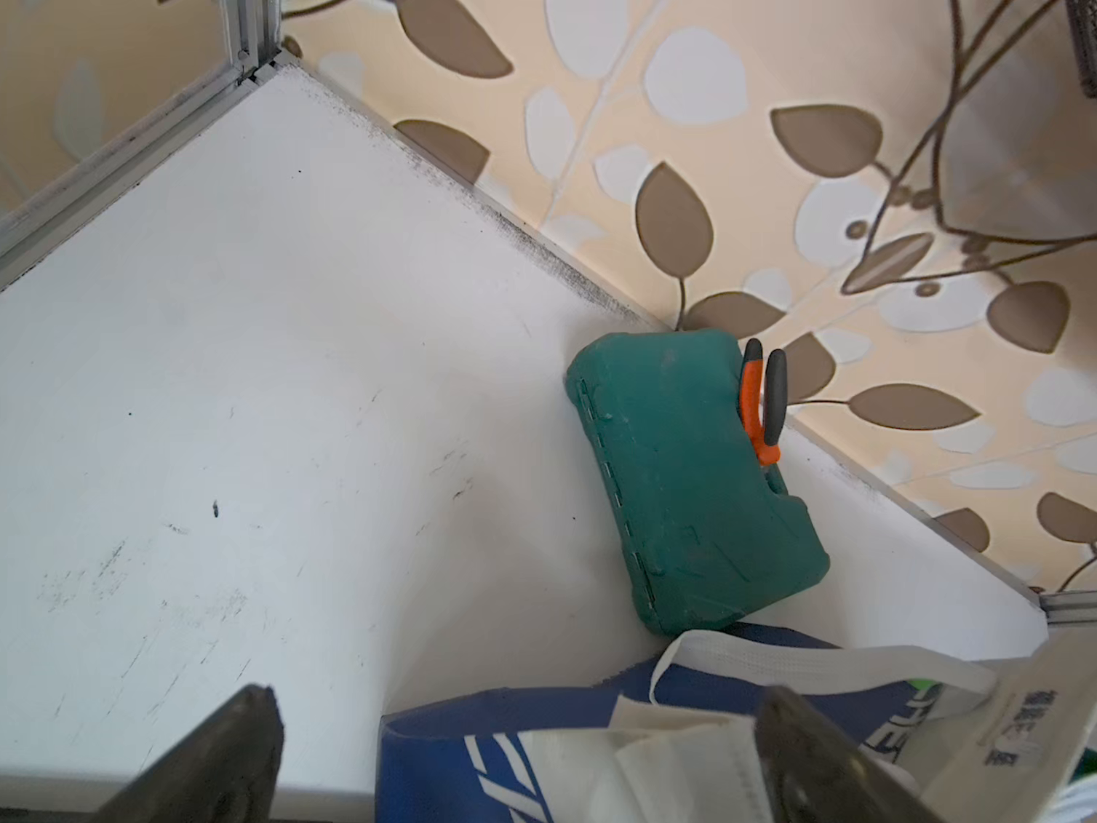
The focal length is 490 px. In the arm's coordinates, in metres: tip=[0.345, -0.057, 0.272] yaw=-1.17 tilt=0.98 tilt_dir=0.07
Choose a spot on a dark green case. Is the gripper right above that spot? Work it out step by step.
Dark green case: at (720, 543)
Where the gripper would land: (338, 688)
Error right in the image ≈ 0.275 m
Error up in the image ≈ 0.098 m
Image right, in the arm's axes = (cos(yaw), sin(yaw)) = (cos(-1.17), sin(-1.17)) = (0.390, -0.921)
Image up, in the arm's axes = (-sin(yaw), cos(yaw)) = (0.921, 0.390)
Move = error right × image right + error up × image up = 0.275 × (0.390, -0.921) + 0.098 × (0.921, 0.390) = (0.198, -0.215) m
Target = tip + move = (0.345, -0.057) + (0.198, -0.215) = (0.543, -0.272) m
Distance to move = √(0.198² + (-0.215)²) = 0.292 m
Lined up (within 0.02 m)? 0.292 ≥ 0.02, so no
